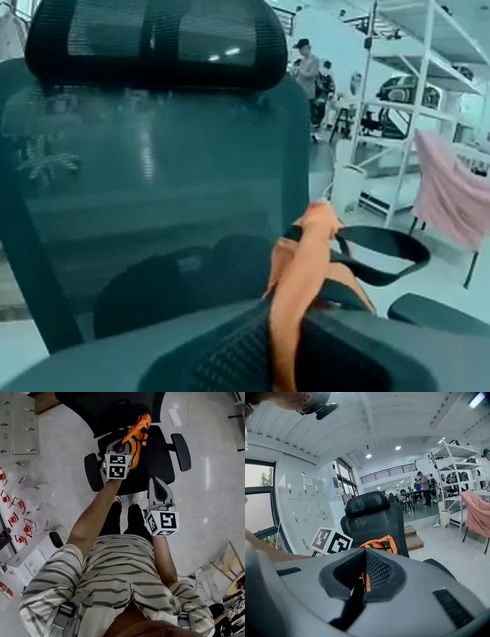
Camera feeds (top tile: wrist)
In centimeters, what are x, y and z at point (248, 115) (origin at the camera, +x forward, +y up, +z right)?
(38.7, 13.0, 0.3)

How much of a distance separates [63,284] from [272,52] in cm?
41.9

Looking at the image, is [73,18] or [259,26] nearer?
[73,18]

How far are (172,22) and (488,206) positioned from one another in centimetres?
165.4

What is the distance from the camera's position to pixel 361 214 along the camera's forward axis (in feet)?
6.737

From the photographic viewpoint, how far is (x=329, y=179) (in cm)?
223.6

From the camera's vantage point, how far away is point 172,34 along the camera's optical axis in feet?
0.932

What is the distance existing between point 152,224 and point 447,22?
8.270 ft

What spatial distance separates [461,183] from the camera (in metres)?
1.092

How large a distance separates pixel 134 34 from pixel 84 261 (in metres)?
0.280

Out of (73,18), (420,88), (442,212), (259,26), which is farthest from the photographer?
(420,88)

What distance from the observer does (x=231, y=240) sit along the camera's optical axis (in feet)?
1.230

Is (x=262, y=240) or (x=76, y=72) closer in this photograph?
(x=76, y=72)

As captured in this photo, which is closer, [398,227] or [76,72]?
[76,72]

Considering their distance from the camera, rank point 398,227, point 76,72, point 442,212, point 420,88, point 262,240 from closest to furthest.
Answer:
point 76,72, point 262,240, point 442,212, point 420,88, point 398,227

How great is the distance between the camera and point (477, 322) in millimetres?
270

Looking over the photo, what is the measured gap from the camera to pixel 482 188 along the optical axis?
1.121m

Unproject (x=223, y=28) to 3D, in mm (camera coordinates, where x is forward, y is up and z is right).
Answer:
(307, 237, -36)

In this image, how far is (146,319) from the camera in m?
0.306

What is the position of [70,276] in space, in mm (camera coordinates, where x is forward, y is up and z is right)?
(264, -96, -211)

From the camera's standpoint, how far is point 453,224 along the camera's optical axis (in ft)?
3.952

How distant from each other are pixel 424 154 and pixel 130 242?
158.9 cm

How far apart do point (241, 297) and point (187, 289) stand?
3.54 inches
